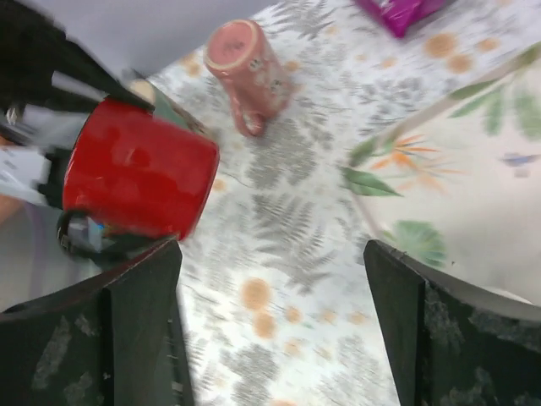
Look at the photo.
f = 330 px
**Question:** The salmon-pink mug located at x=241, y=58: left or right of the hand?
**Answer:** Left.

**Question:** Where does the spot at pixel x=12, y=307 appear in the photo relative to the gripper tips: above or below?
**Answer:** Below.

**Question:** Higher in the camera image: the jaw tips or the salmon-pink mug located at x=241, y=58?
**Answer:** The salmon-pink mug located at x=241, y=58.

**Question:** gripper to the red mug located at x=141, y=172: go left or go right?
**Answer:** Left.

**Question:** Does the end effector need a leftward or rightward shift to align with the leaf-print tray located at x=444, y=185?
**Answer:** Right.

